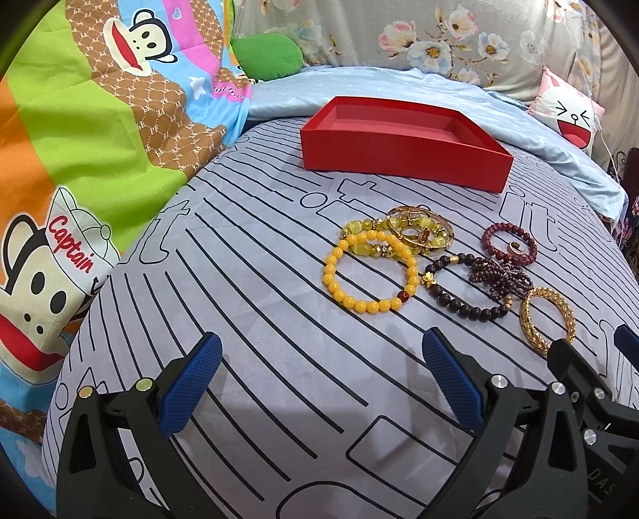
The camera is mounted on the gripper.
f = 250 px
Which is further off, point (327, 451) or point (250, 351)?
Comparing point (250, 351) and point (327, 451), the more distant object is point (250, 351).
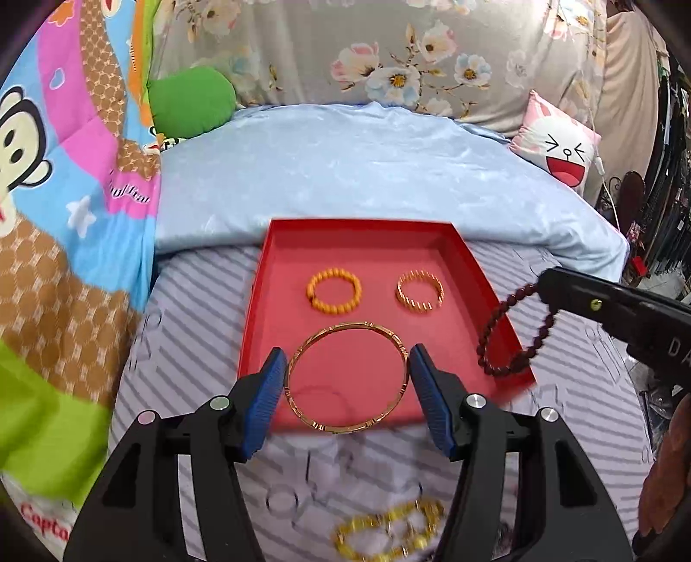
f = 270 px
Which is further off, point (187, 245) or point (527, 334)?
Comparing point (527, 334) and point (187, 245), the more distant object is point (187, 245).
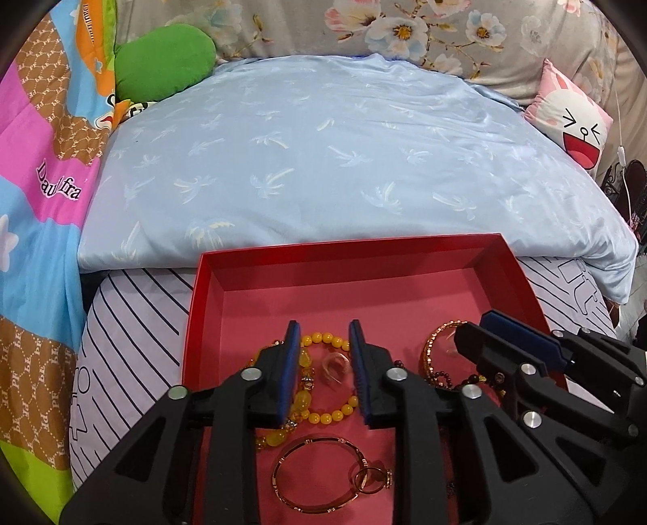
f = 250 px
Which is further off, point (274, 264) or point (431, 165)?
Comparing point (431, 165) and point (274, 264), the more distant object is point (431, 165).
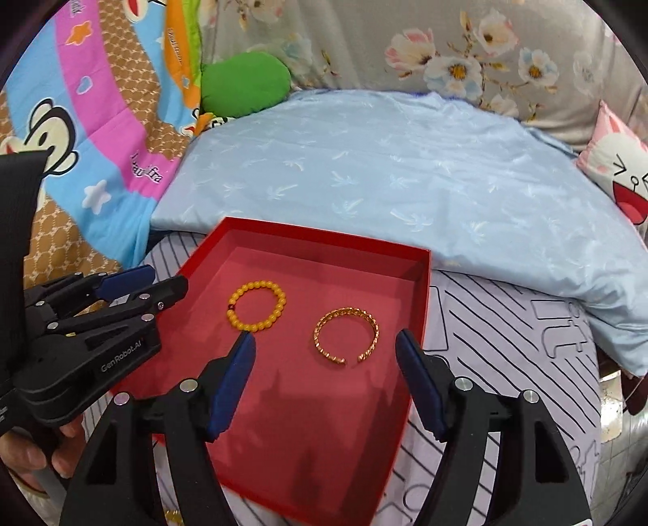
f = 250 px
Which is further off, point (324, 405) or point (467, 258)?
Comparing point (467, 258) and point (324, 405), the more distant object is point (467, 258).
